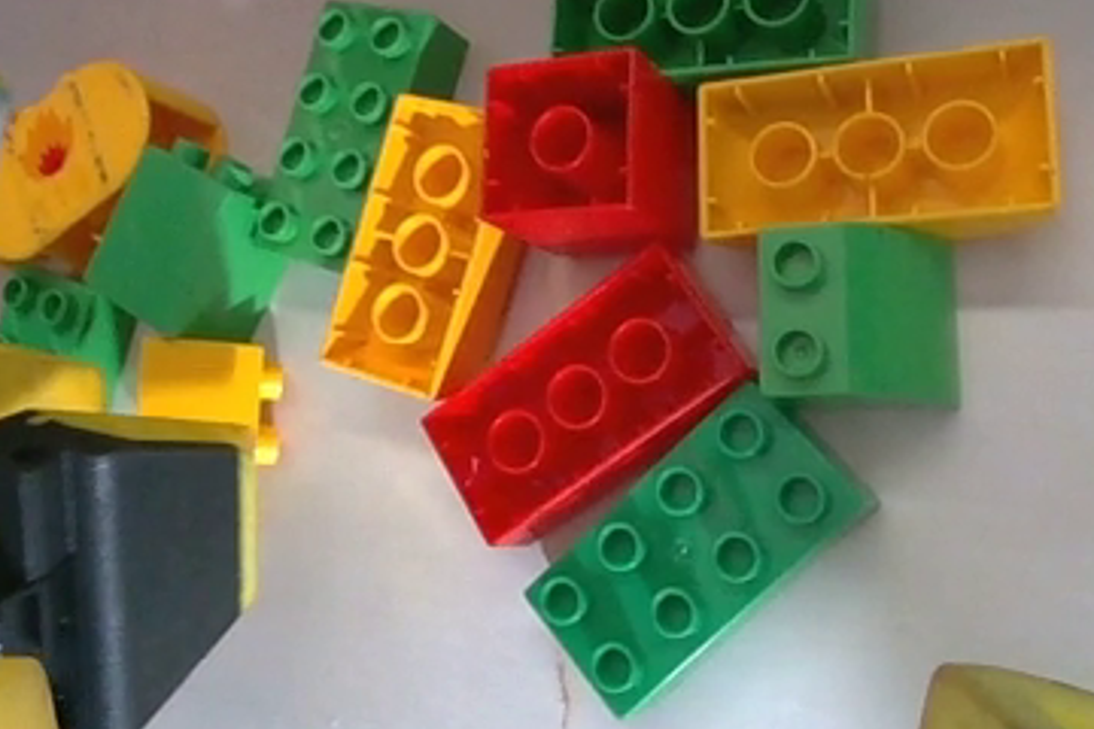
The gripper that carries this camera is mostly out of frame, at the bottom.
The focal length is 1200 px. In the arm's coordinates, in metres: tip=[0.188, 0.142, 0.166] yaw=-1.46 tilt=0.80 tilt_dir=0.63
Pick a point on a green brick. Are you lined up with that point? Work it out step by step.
Green brick: pixel (703, 545)
Spot straight below the gripper: (850, 617)
Error right in the picture ≈ -0.024 m
Error up in the picture ≈ 0.014 m
Picture right, in the arm's axes = (cos(yaw), sin(yaw)) = (cos(-1.46), sin(-1.46)) = (0.111, -0.994)
Picture up, in the arm's axes = (-sin(yaw), cos(yaw)) = (0.994, 0.111)
Move = error right * picture right + error up * picture up = -0.024 * (0.111, -0.994) + 0.014 * (0.994, 0.111) = (0.011, 0.025) m
Goal = tip + move = (0.188, 0.142) + (0.011, 0.025) = (0.199, 0.167) m
Length of the move = sqrt(0.011^2 + 0.025^2) = 0.027 m
Lined up (within 0.02 m)? 0.027 >= 0.02, so no
